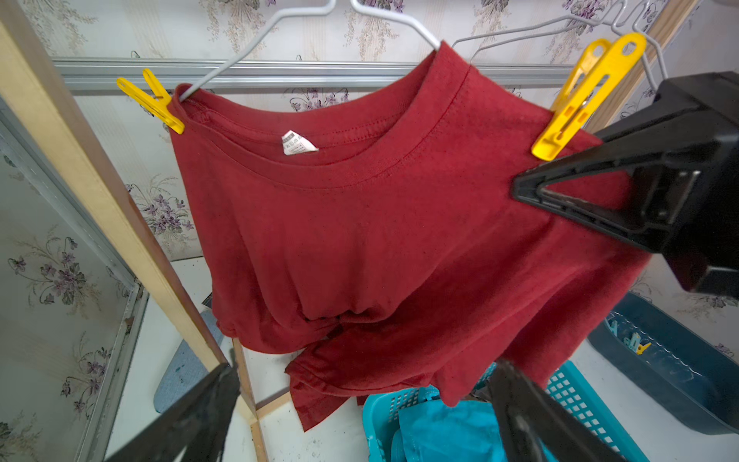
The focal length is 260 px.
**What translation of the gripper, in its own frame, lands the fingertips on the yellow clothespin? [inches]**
5.4 inches left, 3.2 inches up, 4.9 inches forward

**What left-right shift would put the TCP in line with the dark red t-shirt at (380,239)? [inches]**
0.5 inches right

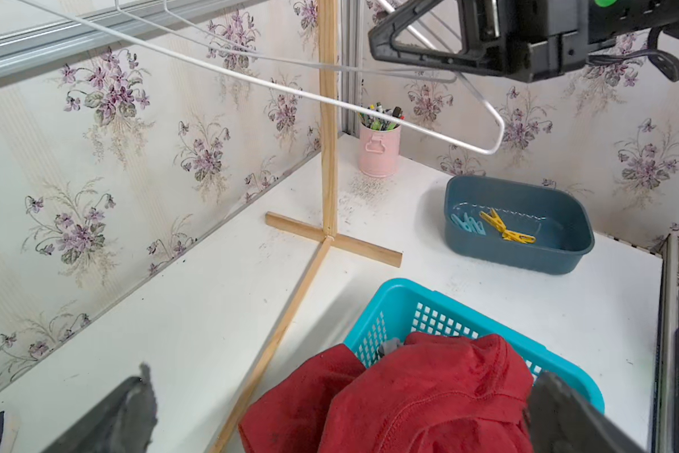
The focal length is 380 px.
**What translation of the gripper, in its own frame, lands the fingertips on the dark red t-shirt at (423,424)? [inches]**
2.4 inches right, 7.9 inches down, 4.6 inches forward

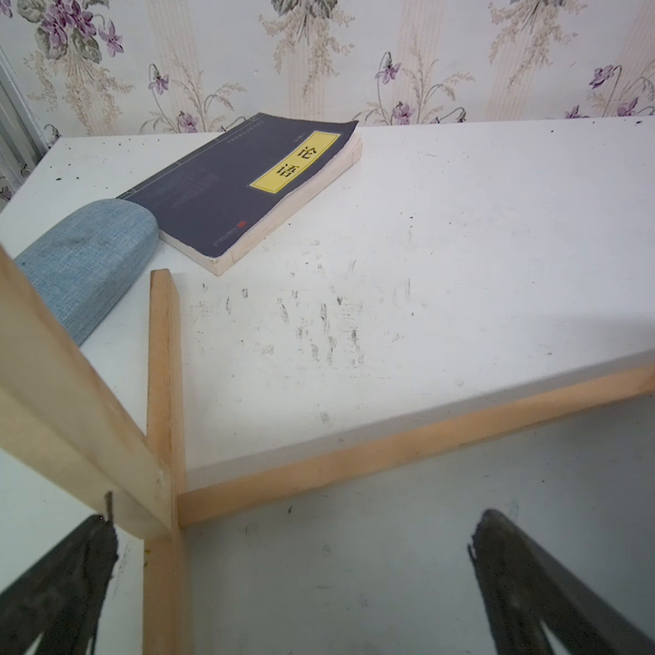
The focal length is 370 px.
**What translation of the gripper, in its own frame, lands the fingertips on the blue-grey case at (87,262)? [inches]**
5.2 inches left, 0.6 inches up, 6.5 inches forward

